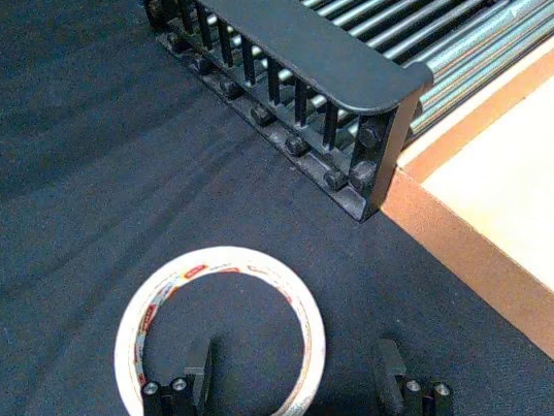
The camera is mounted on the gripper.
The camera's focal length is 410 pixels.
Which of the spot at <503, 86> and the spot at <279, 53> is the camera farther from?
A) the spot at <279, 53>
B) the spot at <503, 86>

B)

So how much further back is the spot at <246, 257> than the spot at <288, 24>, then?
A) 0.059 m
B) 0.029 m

B)

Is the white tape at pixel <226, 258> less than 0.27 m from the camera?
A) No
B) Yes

B)

